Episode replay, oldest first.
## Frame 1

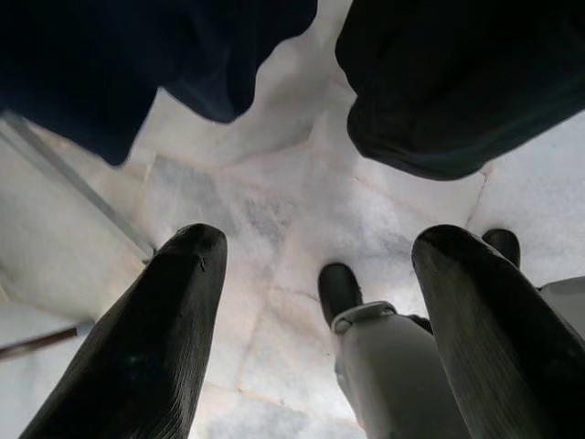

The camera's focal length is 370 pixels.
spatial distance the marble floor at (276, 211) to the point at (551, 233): 0.468 m
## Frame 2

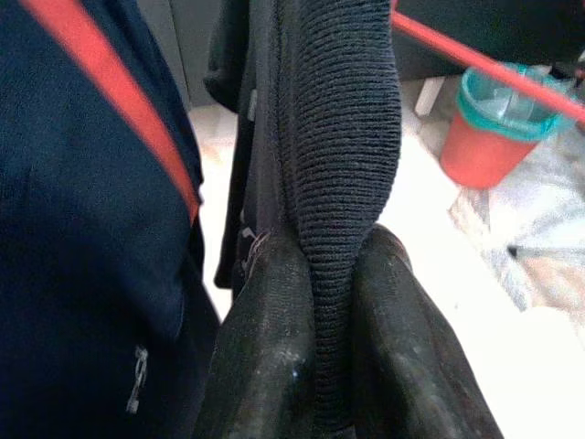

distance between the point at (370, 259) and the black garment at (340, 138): 0.024 m
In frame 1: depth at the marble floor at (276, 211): 0.637 m
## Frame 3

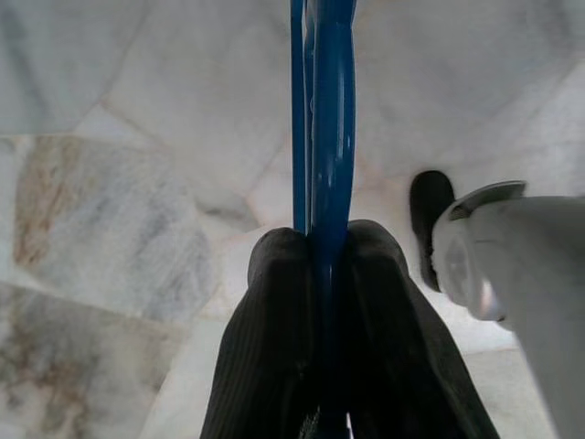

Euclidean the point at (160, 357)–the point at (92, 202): 0.330 m
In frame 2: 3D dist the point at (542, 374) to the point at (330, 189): 0.939 m
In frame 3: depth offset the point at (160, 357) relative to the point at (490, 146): 0.149 m
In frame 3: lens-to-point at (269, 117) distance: 0.620 m
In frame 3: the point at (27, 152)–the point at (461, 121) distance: 0.786 m
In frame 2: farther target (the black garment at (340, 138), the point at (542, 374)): the point at (542, 374)
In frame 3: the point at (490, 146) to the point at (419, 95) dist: 0.135 m
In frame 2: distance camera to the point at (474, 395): 0.055 m
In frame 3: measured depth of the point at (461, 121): 0.579 m
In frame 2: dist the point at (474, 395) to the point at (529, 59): 1.250 m
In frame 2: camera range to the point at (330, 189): 0.071 m
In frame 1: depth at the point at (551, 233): 0.620 m
